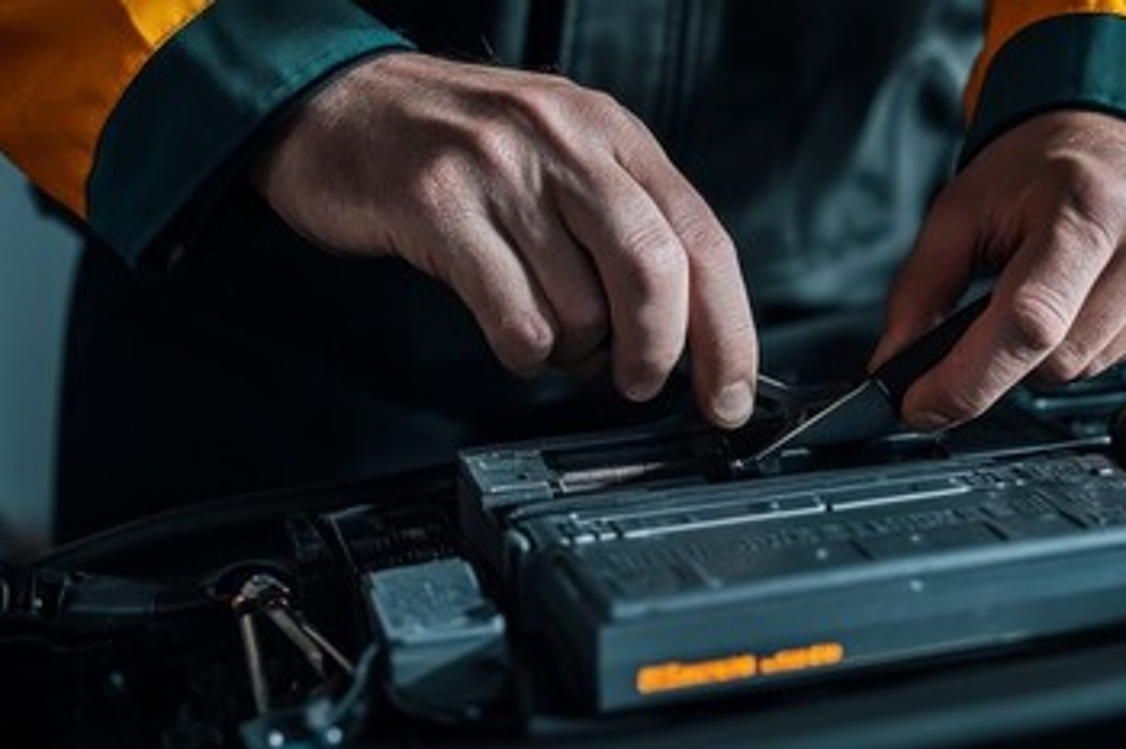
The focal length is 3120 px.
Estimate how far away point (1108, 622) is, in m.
0.903
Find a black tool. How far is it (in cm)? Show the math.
Location: (876, 390)
Edge pixels: (744, 464), (992, 297)
Apparent size = √((992 − 744)² + (464 − 297)²) = 299 px
Physical size ≈ 9.8 cm
Distance = focal length × physical size ÷ apparent size = 3120 × 9.8 ÷ 299 = 102.3 cm
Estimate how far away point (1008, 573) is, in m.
0.888
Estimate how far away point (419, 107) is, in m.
1.022
